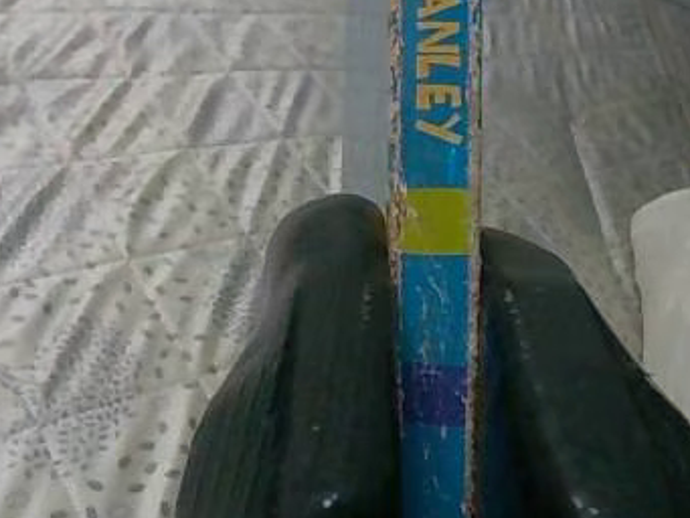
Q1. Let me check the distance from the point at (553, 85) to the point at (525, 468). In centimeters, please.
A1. Roughly 94.8 cm in a straight line.

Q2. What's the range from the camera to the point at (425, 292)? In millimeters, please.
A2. The depth is 71 mm.

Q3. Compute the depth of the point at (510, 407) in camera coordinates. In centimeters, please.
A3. 6.6 cm, roughly.

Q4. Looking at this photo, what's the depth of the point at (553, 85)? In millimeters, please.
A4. Roughly 955 mm.

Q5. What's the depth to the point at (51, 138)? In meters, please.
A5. Close to 0.596 m.

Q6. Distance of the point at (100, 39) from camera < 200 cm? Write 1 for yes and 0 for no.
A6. 1

